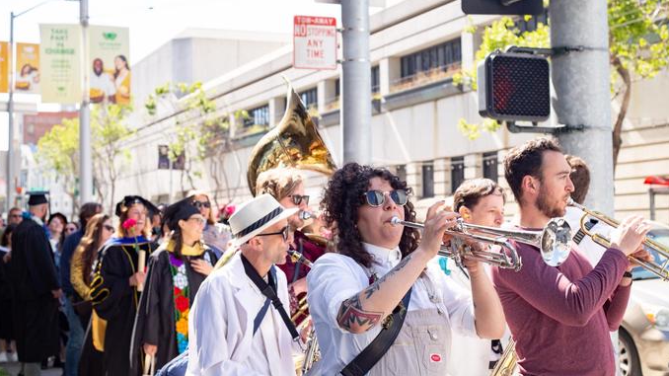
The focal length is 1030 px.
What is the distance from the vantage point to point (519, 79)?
6349 mm

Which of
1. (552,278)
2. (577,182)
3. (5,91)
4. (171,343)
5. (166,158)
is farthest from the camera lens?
(166,158)

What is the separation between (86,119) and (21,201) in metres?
28.8

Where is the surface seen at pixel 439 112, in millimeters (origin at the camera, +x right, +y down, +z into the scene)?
(3567, -2579, 34923)

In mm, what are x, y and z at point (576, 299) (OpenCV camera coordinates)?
(923, 425, 3924)

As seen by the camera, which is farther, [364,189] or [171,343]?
[171,343]

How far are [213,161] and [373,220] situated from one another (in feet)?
176

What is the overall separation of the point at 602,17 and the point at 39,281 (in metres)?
7.56

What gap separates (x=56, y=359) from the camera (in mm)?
13406

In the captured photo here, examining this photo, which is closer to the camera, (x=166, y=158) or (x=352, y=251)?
(x=352, y=251)

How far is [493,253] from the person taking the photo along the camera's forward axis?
12.0ft

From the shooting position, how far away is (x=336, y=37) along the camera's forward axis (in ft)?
29.1

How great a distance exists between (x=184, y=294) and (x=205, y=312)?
2.82 metres

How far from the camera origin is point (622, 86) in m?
26.0

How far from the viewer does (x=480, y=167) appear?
32.8 m

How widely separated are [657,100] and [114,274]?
66.2 ft

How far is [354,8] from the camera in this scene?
8144mm

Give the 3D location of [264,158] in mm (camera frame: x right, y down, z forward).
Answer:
(-478, -203, 7081)

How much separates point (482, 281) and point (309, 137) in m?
3.52

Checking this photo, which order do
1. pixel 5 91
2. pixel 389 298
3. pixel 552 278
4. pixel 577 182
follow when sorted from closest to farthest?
pixel 389 298, pixel 552 278, pixel 577 182, pixel 5 91

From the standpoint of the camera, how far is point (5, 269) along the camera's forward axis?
1390 cm

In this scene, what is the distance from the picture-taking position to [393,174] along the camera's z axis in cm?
392

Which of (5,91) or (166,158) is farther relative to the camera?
(166,158)
